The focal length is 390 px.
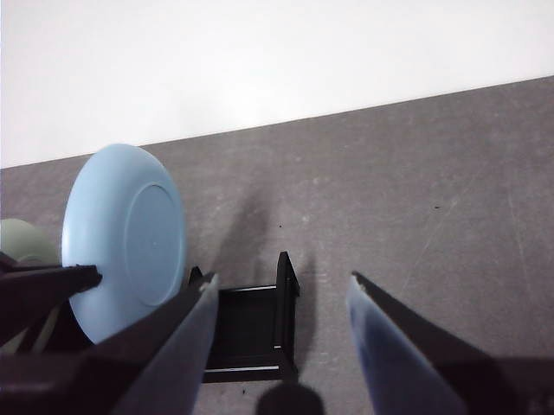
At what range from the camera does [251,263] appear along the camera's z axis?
547 mm

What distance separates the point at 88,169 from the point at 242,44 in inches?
18.11

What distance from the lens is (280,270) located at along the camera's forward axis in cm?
43.6

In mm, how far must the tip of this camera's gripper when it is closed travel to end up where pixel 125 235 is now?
233

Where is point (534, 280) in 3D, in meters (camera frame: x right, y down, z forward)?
(0.282, 0.084, 0.441)

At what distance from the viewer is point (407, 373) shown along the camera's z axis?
72 millimetres

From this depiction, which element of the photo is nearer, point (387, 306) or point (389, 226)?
point (387, 306)

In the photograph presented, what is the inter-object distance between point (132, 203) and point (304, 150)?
0.415 metres

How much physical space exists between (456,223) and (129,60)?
0.623m

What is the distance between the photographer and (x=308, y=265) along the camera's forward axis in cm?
52.2

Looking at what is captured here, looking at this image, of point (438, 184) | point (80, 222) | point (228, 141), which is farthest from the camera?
point (228, 141)

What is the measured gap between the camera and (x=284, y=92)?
29.58 inches

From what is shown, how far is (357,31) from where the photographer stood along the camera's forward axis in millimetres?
675

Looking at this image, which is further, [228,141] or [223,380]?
[228,141]

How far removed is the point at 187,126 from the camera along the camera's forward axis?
0.809 metres

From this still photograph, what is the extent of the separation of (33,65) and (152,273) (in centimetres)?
60.8

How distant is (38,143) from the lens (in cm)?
84.9

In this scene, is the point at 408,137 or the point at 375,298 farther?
the point at 408,137

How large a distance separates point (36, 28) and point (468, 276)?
794 millimetres

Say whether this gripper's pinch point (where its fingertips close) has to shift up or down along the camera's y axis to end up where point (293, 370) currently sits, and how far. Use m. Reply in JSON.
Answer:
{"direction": "down", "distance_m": 0.145}

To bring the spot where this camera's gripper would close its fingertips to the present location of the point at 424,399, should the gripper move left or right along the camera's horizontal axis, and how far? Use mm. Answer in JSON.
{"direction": "right", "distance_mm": 24}

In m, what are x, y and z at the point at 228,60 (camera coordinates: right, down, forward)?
(-0.100, -0.266, 0.715)

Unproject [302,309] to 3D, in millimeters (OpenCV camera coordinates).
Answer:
(23, 127, 479)

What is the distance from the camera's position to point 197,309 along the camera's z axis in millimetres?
102

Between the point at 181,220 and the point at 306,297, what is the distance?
0.604 feet

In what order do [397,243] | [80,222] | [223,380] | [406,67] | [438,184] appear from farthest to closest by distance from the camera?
[406,67] > [438,184] > [397,243] > [223,380] > [80,222]

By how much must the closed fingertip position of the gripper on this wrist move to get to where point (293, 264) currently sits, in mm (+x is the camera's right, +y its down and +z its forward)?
(14, 53, 396)
